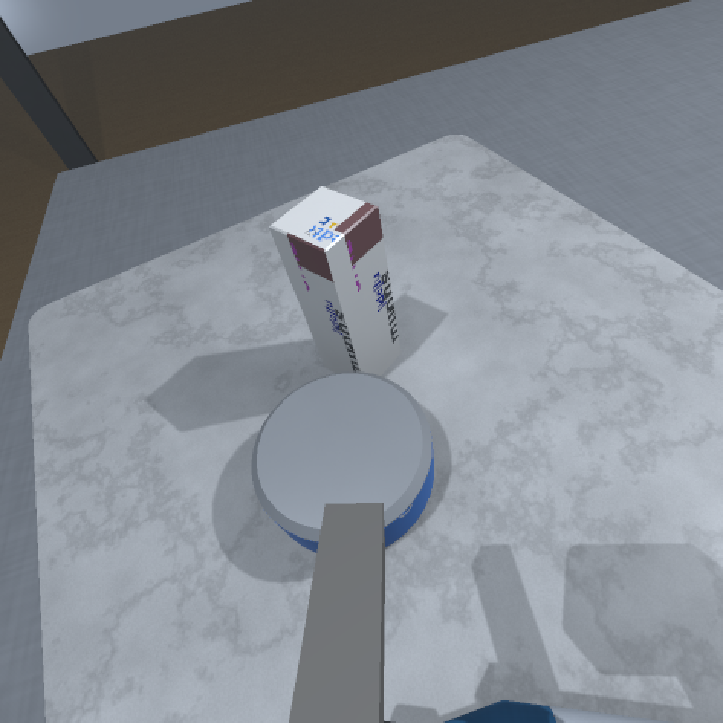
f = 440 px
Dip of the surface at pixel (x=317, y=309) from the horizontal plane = 90°
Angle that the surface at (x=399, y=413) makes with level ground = 0°
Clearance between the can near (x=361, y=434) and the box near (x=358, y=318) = 0.6 cm
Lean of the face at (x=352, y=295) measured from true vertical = 0°
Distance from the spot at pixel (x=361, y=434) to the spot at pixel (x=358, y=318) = 5.6 cm
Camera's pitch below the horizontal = 52°
